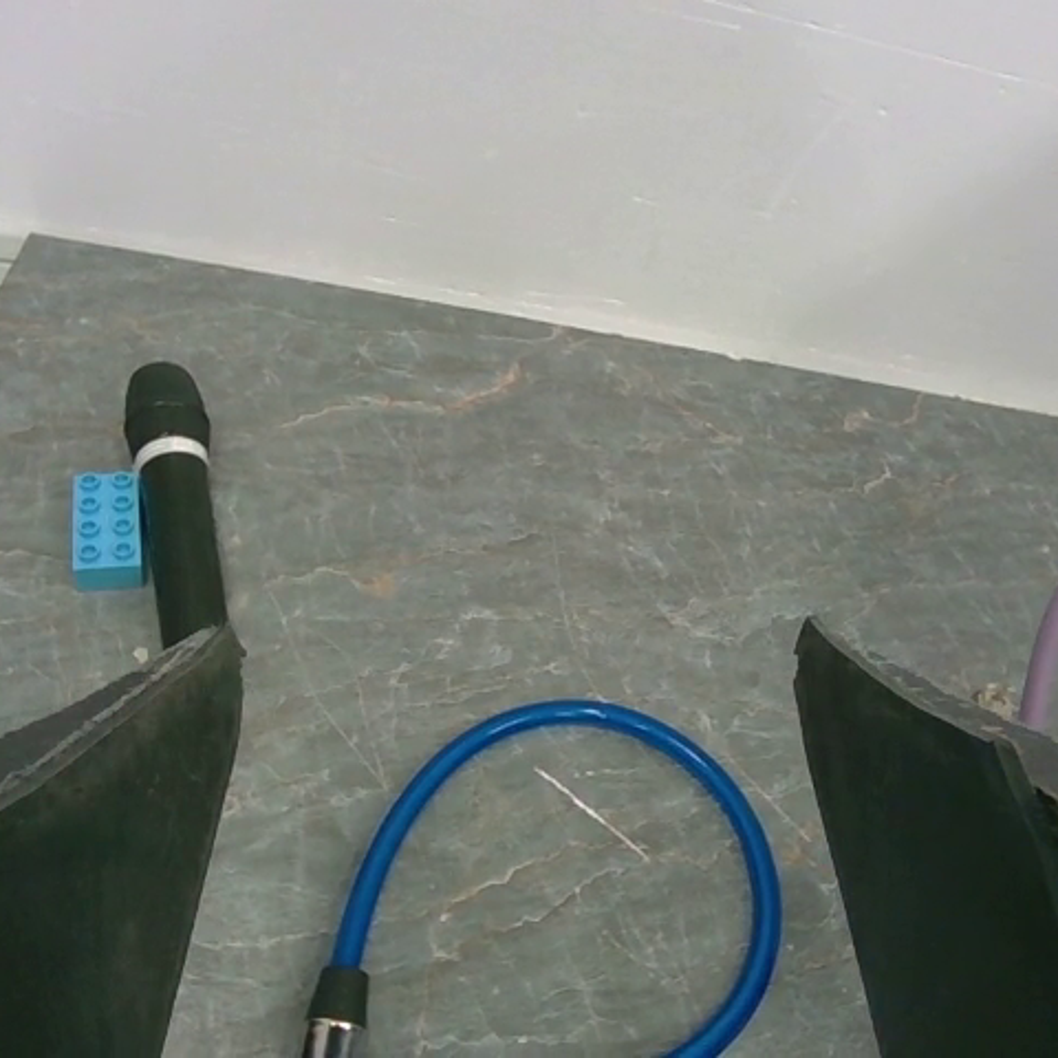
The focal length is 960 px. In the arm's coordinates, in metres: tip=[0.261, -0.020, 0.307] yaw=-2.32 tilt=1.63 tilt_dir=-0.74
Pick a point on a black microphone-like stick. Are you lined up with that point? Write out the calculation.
Black microphone-like stick: pixel (164, 413)
Spot straight below the gripper: below the image
Gap right in the image: about -0.146 m
Gap up in the image: about 0.310 m
Image right, in the arm's axes = (cos(yaw), sin(yaw)) = (cos(-2.32), sin(-2.32)) = (-0.681, -0.732)
Image up, in the arm's axes = (-sin(yaw), cos(yaw)) = (0.732, -0.681)
Move = gap right * image right + gap up * image up = -0.146 * (-0.681, -0.732) + 0.310 * (0.732, -0.681) = (0.326, -0.104) m
New position = tip + move = (0.261, -0.020) + (0.326, -0.104) = (0.587, -0.124) m
Distance to move = sqrt(0.326^2 + (-0.104)^2) = 0.342 m
Lined up (within 0.02 m)? 0.342 >= 0.02, so no
